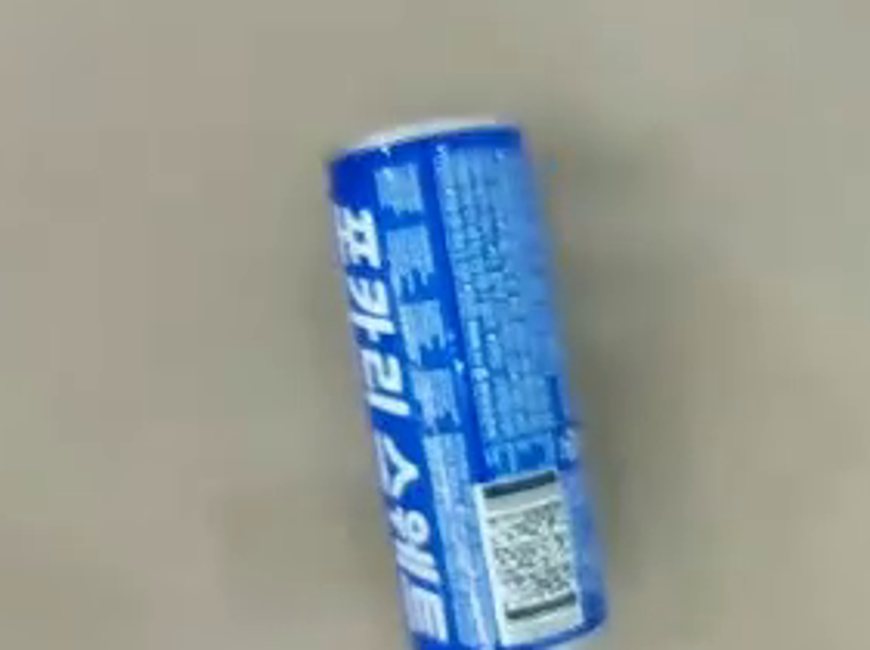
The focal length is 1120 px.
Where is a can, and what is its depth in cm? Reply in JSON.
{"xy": [465, 400], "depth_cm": 26.2}
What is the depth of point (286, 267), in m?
0.314
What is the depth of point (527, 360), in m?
0.265
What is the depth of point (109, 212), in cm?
31.6
